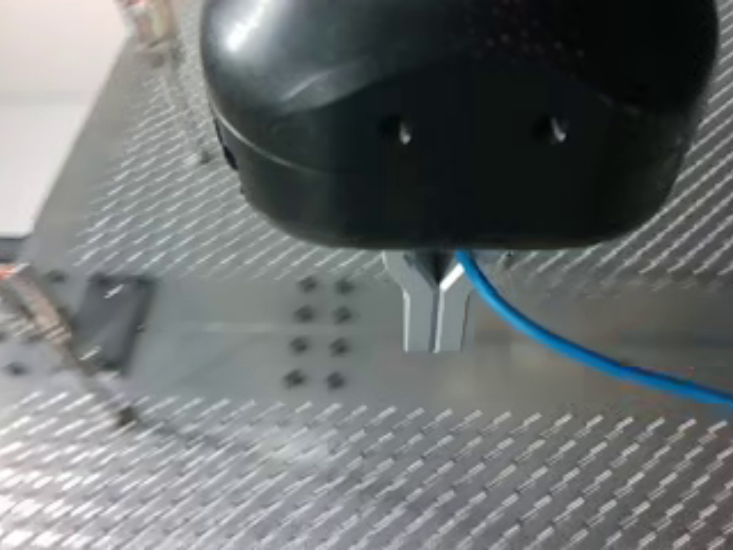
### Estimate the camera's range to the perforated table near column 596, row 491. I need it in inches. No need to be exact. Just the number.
17

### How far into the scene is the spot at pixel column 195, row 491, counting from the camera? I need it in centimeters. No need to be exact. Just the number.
46

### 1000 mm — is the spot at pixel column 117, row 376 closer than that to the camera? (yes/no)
yes

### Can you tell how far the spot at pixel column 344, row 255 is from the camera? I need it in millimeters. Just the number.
584

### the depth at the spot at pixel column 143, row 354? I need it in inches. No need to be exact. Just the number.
21

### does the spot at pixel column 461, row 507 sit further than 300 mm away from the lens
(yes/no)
yes

